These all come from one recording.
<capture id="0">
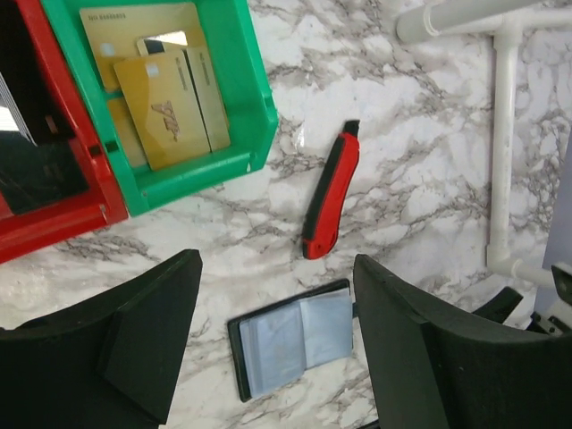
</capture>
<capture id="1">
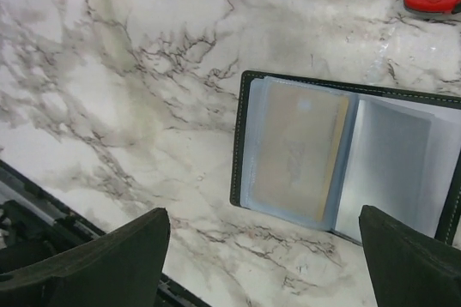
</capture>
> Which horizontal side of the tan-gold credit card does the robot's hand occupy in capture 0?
right
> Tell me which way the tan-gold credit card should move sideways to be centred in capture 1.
left
